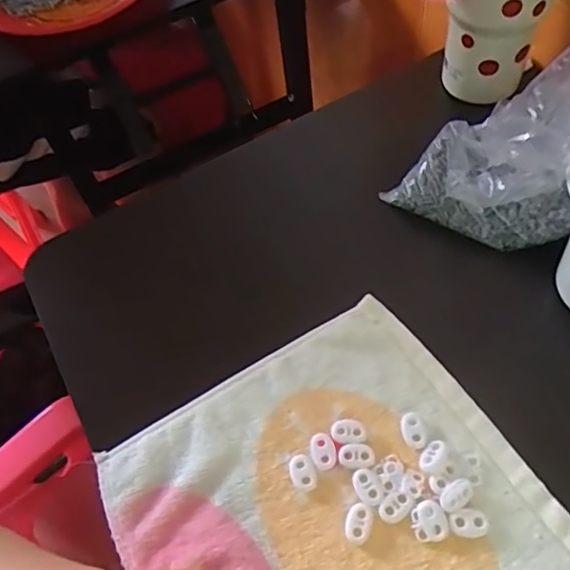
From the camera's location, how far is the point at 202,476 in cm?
36.0

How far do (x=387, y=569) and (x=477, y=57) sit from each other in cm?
40.3

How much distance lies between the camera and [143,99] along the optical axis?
2.852 ft

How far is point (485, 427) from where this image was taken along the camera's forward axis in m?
0.36

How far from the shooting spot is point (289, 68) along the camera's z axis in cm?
88.4

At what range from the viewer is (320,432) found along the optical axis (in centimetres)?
36.7

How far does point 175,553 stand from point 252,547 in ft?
0.15

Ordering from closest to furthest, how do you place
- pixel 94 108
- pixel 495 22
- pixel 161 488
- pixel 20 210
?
pixel 161 488 < pixel 495 22 < pixel 94 108 < pixel 20 210

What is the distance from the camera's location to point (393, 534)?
1.086ft

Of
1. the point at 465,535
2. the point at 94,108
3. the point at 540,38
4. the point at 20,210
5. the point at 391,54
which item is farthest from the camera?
the point at 20,210

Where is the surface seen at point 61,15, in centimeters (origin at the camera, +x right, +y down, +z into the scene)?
(-26.6, -32.2, 67.5)

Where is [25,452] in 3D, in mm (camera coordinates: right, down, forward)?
(-298, 192, 661)

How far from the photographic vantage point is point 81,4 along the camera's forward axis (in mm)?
669

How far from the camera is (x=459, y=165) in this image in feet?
1.32

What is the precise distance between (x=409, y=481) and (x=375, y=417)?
0.04 meters

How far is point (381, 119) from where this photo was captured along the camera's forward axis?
560mm

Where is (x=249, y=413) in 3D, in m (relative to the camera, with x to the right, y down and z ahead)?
(-0.023, 0.085, 0.380)

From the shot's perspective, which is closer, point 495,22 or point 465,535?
point 465,535

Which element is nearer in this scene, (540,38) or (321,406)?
(321,406)

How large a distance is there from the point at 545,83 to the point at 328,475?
0.30 metres

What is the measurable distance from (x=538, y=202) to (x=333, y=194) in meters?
0.24

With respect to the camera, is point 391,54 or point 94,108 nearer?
point 391,54

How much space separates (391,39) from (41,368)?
76.3 centimetres
